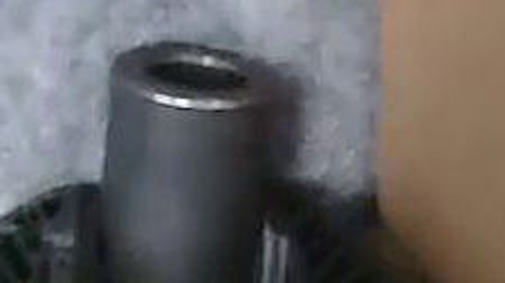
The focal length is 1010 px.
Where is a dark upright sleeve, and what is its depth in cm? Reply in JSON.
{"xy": [185, 205], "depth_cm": 10.9}
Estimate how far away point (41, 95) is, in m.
0.124
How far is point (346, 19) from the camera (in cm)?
12.6
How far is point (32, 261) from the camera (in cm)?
10.7
